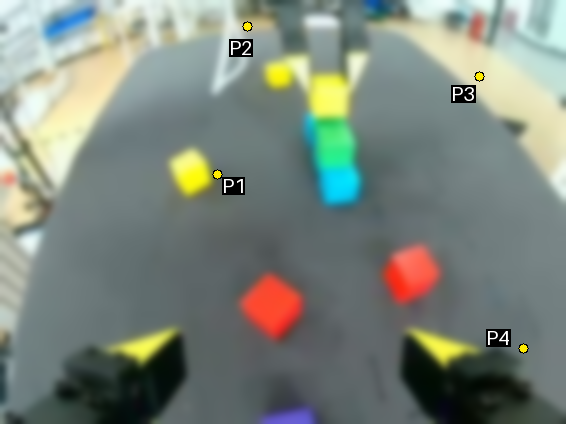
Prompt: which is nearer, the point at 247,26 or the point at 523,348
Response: point at 523,348

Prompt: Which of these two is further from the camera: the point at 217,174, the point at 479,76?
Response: point at 479,76

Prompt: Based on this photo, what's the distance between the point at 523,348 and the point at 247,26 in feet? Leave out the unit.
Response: 12.4

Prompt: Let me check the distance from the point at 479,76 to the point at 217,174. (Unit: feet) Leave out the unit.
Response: 9.9

